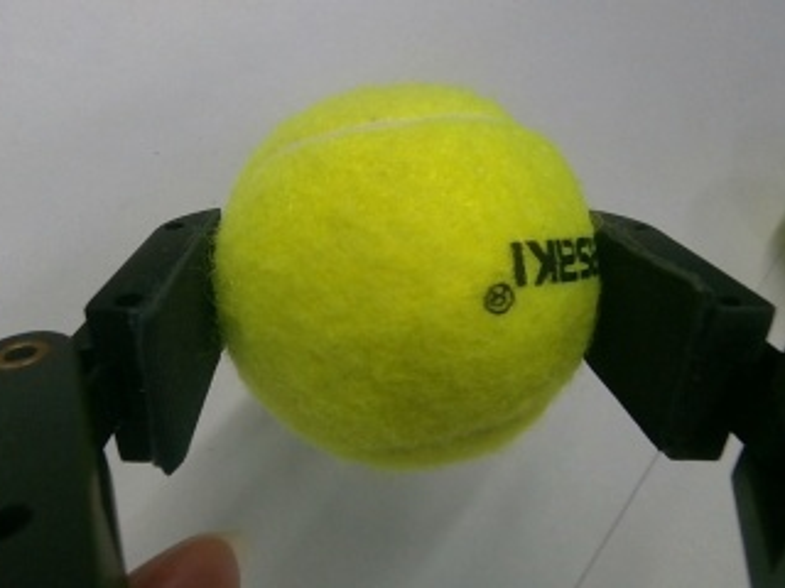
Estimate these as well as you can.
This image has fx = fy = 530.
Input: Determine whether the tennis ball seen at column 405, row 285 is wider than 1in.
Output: yes
